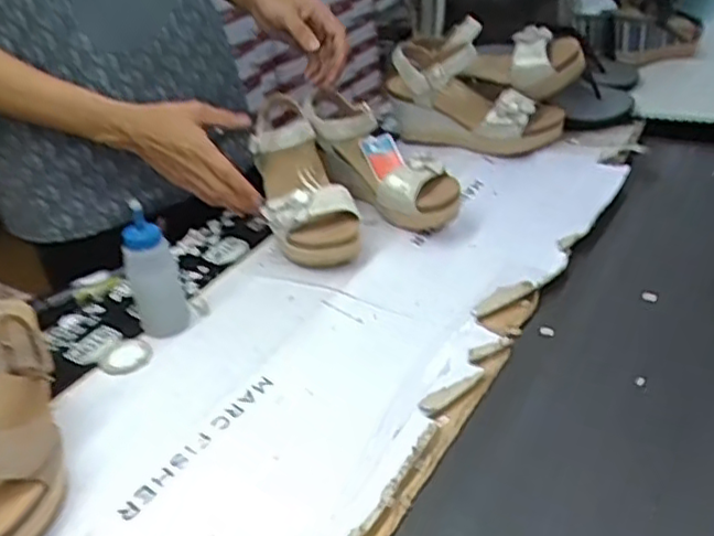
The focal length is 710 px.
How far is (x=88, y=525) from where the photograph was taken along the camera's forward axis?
522 millimetres

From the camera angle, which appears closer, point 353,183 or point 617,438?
point 617,438

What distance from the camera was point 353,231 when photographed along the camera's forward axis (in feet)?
2.55

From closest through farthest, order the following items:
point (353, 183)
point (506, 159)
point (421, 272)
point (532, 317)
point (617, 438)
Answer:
point (617, 438), point (532, 317), point (421, 272), point (353, 183), point (506, 159)

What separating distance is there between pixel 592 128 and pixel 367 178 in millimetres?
338

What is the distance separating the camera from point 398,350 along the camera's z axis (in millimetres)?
679

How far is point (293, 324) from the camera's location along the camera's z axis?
705mm

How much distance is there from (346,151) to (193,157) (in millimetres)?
188

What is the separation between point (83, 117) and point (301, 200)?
291mm

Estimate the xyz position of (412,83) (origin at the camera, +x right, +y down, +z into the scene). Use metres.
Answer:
(0.079, -0.263, 1.012)

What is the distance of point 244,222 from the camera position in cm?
93.1

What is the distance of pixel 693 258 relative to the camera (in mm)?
708

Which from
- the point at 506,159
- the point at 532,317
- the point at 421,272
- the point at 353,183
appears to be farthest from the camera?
the point at 506,159

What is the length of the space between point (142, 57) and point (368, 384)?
1.769ft

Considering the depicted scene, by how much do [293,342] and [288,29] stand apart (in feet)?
1.44

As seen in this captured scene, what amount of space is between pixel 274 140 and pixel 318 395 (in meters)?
0.35

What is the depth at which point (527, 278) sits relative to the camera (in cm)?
73.1

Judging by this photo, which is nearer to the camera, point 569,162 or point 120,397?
point 120,397

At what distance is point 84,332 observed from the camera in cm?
73.8

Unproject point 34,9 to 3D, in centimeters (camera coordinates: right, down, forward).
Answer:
(-37.1, -29.8, 81.9)

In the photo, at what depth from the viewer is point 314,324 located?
709mm

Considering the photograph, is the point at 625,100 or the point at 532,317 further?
the point at 625,100

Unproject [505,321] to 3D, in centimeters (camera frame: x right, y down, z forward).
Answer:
(14.5, 5.2, 69.5)
